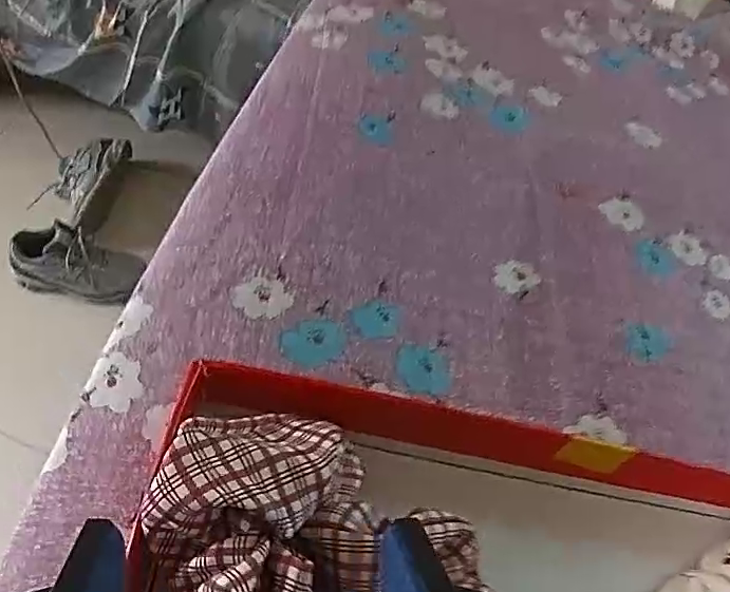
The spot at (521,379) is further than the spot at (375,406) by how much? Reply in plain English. From the camera, the spot at (521,379) is more distant than the spot at (375,406) by 0.060 m.
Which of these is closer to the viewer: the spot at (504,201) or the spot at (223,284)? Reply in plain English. Between the spot at (504,201) and the spot at (223,284), the one closer to the camera is the spot at (223,284).
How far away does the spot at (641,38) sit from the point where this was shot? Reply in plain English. The distance between the lens and the spot at (641,38) is 0.459 m.
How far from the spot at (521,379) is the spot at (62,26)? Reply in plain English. The 3D distance between the spot at (62,26) and the spot at (521,379) comes to 1.157 m.
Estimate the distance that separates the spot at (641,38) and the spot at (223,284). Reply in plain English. The distance from the spot at (641,38) to the spot at (223,284) is 0.412 m.
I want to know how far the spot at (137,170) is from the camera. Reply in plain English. In this image, the depth of the spot at (137,170) is roughly 1.281 m.
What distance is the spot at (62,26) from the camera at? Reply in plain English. In camera coordinates, the spot at (62,26) has a depth of 1.059 m.
